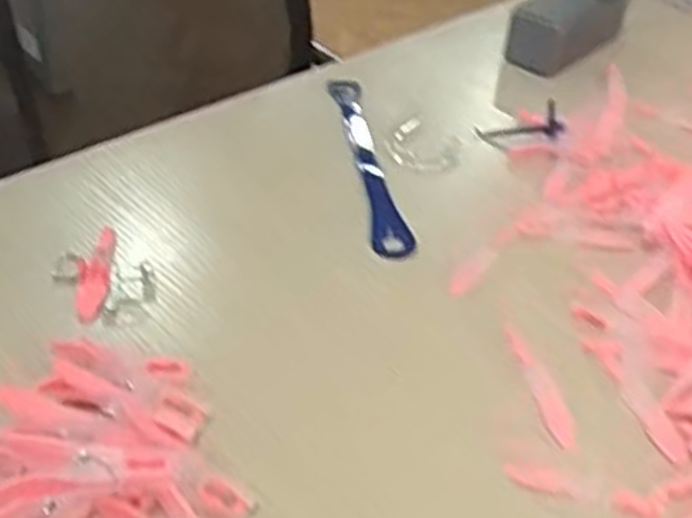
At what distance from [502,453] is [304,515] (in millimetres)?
105

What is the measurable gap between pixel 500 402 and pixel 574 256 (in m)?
0.15

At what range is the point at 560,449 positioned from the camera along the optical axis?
47.8cm

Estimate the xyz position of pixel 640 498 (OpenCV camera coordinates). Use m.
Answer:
(0.143, 0.117, 0.461)

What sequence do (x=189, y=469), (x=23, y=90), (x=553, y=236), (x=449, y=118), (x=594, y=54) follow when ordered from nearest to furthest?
1. (x=189, y=469)
2. (x=553, y=236)
3. (x=449, y=118)
4. (x=594, y=54)
5. (x=23, y=90)

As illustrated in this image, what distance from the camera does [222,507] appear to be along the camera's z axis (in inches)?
16.97

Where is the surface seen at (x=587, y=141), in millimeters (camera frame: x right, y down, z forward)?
(177, -87, 695)

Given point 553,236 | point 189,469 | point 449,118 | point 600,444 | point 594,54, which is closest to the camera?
point 189,469

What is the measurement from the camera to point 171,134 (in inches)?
26.94

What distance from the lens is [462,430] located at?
0.48m

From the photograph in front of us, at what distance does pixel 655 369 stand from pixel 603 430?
2.38 inches

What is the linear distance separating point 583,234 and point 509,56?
226mm

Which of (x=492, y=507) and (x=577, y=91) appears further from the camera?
(x=577, y=91)

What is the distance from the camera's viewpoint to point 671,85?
78.0 centimetres

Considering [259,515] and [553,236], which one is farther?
[553,236]

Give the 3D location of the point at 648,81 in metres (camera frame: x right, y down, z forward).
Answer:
(0.250, -0.147, 0.781)

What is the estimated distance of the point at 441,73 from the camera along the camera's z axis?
77.0 cm

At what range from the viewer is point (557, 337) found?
21.31 inches

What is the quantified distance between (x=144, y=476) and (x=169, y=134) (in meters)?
0.33

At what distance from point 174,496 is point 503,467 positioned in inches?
6.38

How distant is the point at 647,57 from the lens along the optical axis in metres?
0.82

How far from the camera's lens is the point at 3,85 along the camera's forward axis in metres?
1.69

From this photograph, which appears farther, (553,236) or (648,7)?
(648,7)
